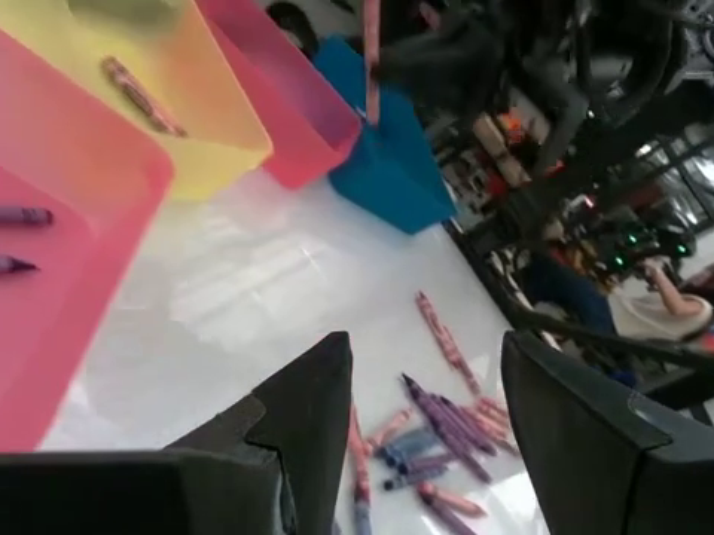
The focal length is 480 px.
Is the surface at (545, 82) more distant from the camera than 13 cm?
Yes.

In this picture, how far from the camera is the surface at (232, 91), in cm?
Approx. 39.1 cm.

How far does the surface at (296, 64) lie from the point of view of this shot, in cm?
Approx. 55.0 cm.

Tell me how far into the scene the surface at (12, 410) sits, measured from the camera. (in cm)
Approx. 19.7 cm.

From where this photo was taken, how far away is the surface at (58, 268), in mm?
Approx. 265 mm.

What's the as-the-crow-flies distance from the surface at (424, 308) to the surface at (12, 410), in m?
Approx. 0.460 m.

